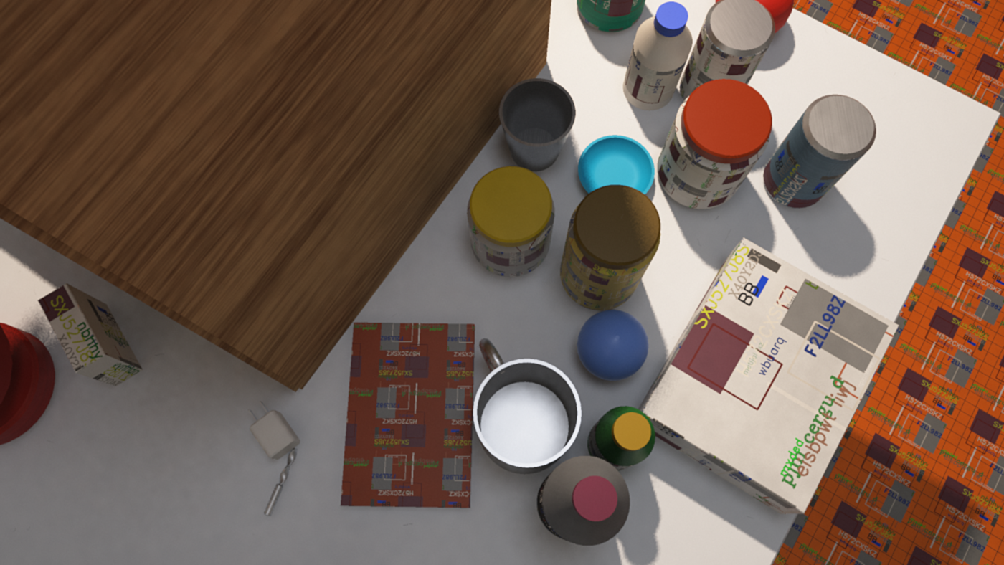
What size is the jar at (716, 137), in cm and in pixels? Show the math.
Physical size ≈ 13.3 cm
Opposite edges: (675, 199), (750, 86)
Size in pixels = √((750 - 675)² + (199 - 86)²) = 136 px
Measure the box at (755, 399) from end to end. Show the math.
Physical size ≈ 20.2 cm
Opposite edges: (714, 472), (822, 282)
Size in pixels = √((822 - 714)² + (472 - 282)²) = 219 px
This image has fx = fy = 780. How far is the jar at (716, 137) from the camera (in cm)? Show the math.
Depth = focal length × physical size / size in pixels = 780 × 13.3 / 136 = 76.3 cm
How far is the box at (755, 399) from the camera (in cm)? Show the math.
Depth = focal length × physical size / size in pixels = 780 × 20.2 / 219 = 71.9 cm
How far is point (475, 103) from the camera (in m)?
0.73
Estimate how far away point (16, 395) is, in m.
0.72
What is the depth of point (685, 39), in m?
0.75
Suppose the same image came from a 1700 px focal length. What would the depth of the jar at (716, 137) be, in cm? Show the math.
Depth = focal length × physical size / size in pixels = 1700 × 13.3 / 136 = 166.2 cm
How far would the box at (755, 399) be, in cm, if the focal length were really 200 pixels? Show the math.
Depth = focal length × physical size / size in pixels = 200 × 20.2 / 219 = 18.4 cm
